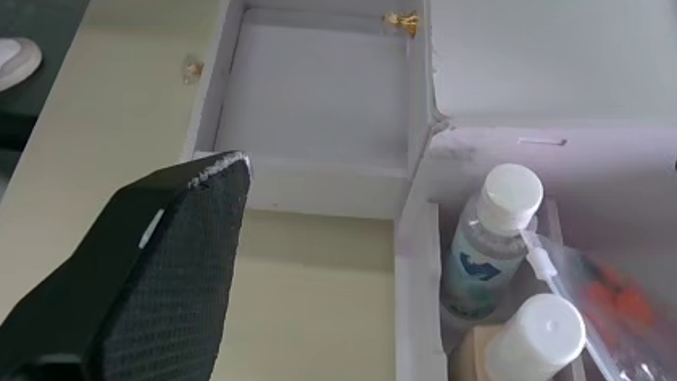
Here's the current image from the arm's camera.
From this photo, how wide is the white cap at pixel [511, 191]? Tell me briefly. Roughly 2.1 cm.
